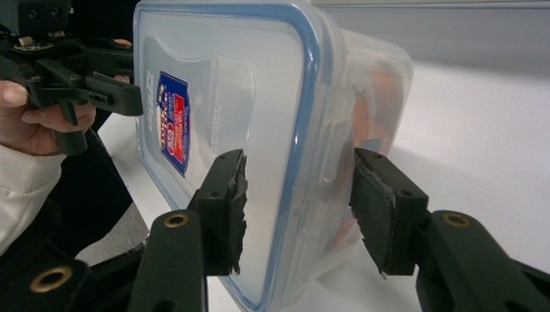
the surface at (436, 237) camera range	6 cm
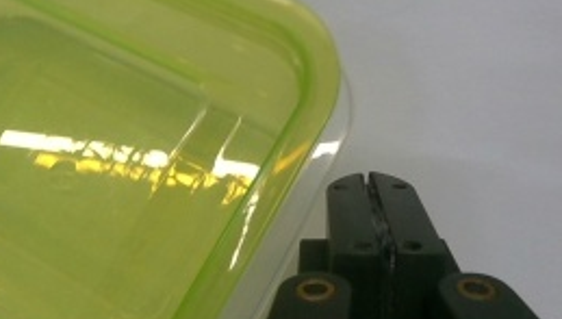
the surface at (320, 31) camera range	17 cm
